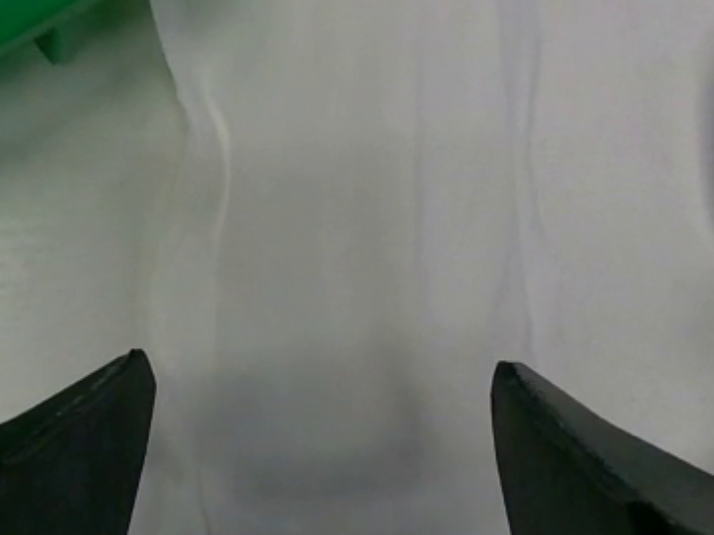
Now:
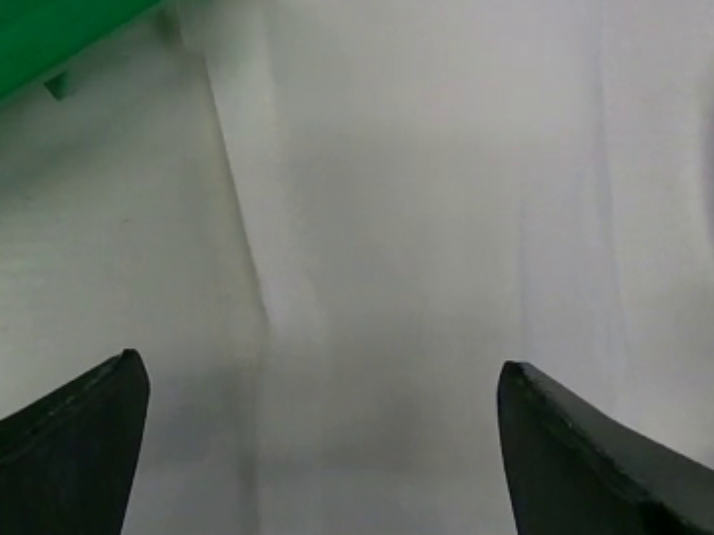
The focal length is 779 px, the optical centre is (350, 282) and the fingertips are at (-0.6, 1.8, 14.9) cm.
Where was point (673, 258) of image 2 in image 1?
[670, 230]
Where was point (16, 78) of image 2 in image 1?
[8, 30]
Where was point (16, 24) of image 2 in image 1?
out of view
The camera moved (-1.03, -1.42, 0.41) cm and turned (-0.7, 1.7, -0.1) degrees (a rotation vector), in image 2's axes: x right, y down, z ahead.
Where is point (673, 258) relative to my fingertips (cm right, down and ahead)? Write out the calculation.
In image 1: (670, 230)
Lens distortion: small
Corrected for the turn = (670, 230) rotated by (0.7, -1.7, 0.1) degrees = (644, 222)
Shift in y = 222 − 258 = -36 px
Pixels from centre = 222 − 282 = -60 px
Depth = (focal length × move down − pixels from centre × move ahead) / shift = (779 × (-1.42) − (-60) × 0.41) / (-36) = (-1106.18 − (-24.6)) / (-36) = -1081.58 / (-36) = 30.0 cm
Right of the camera = (x − centre x) × depth / focal length = (673 − 350) × 30.0 / 779 = 12.4 cm
Down from the camera = (y − centre y) × depth / focal length = (258 − 282) × 30.0 / 779 = -0.9 cm
Offset = (right, down, depth) − fingertips = (12.4, -0.9, 30.0) − (-0.6, 1.8, 14.9) = (13.0, -2.7, 15.1) cm
Between the fingers? no
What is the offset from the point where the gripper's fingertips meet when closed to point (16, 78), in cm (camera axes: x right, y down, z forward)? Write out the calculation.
In image 1: (8, 30)
Lens distortion: small
Corrected for the turn = (8, 30) rotated by (0.7, -1.7, 0.1) degrees = (-21, 15)
Shift in y = 15 − 78 = -63 px
Pixels from centre = 15 − 282 = -267 px
Depth = (focal length × move down − pixels from centre × move ahead) / shift = (779 × (-1.42) − (-267) × 0.41) / (-63) = (-1106.18 − (-109.47)) / (-63) = -996.71 / (-63) = 15.8 cm
Right of the camera = (x − centre x) × depth / focal length = (16 − 350) × 15.8 / 779 = -6.8 cm
Down from the camera = (y − centre y) × depth / focal length = (78 − 282) × 15.8 / 779 = -4.1 cm
Offset = (right, down, depth) − fingertips = (-6.8, -4.1, 15.8) − (-0.6, 1.8, 14.9) = (-6.2, -5.9, 0.9) cm
Between the fingers? no
